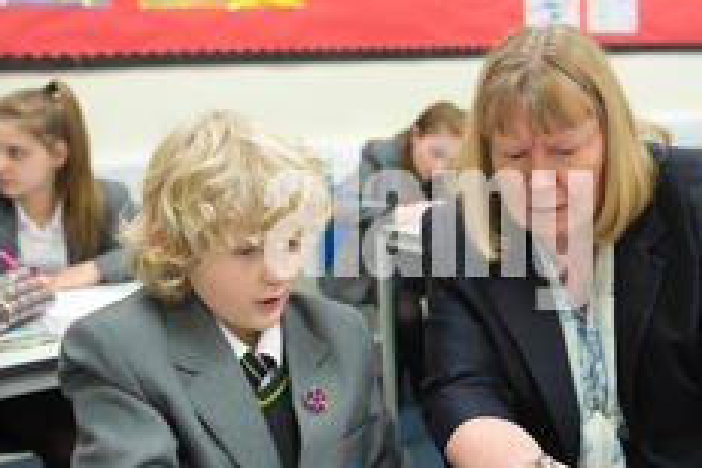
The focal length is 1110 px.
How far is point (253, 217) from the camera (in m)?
1.354
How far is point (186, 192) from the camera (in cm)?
135.5
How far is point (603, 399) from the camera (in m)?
1.540
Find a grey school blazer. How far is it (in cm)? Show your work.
Position in the image: (217, 448)
Endpoints: (74, 466), (393, 426)
Size in pixels = sqrt((393 - 74)^2 + (466 - 426)^2) = 321 px
Physical size ≈ 36.9 cm
Distance from the camera = focal length * physical size / size in pixels = 1110 * 36.9 / 321 = 127.6 cm
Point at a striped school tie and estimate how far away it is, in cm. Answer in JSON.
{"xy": [275, 408], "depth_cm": 138.7}
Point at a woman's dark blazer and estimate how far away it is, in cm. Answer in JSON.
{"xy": [660, 341], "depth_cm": 150.9}
